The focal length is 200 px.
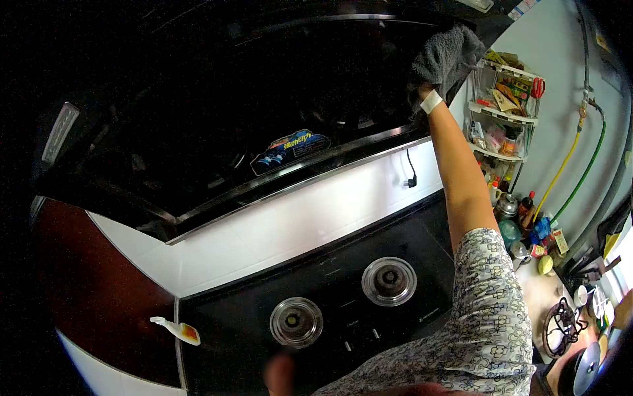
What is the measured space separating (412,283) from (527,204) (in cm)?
73.8

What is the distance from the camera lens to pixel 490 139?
0.706 m

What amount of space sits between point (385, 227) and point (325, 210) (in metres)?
0.364

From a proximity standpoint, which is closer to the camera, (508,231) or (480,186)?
(480,186)

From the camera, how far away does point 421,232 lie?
39.67 inches

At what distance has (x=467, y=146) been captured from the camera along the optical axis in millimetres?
268

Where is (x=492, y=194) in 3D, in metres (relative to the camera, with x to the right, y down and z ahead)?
(0.751, -0.038, 0.786)

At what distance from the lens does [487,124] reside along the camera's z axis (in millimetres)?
730

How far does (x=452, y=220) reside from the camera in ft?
0.881

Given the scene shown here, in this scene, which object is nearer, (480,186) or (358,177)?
(480,186)

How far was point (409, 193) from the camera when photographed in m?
0.876

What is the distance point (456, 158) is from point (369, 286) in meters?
0.624

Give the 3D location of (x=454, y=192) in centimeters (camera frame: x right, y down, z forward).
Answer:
(17.4, -1.5, 27.0)

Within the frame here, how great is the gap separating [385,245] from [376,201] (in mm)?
290

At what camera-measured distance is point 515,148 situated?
26.18 inches

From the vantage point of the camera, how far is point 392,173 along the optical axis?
79.5 cm

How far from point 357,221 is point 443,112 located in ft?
2.065

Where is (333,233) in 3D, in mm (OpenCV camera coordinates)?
(-23, 132, 856)

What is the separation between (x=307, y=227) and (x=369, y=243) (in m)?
0.364

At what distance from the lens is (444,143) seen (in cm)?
28.4
